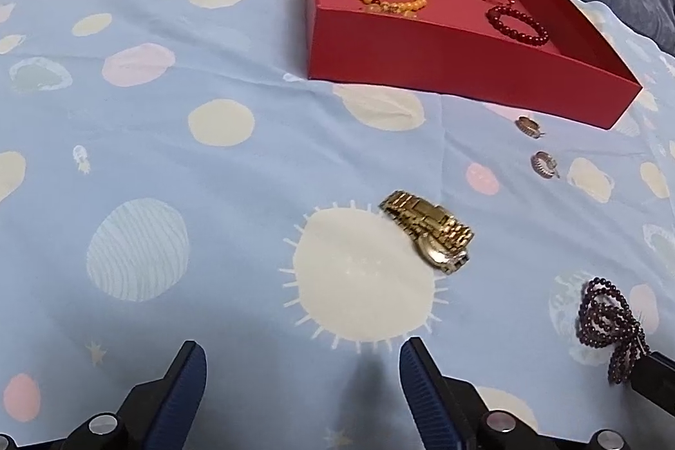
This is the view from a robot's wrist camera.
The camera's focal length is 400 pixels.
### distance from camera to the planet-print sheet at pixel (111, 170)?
0.175 metres

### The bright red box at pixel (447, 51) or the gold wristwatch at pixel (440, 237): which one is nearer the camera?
the gold wristwatch

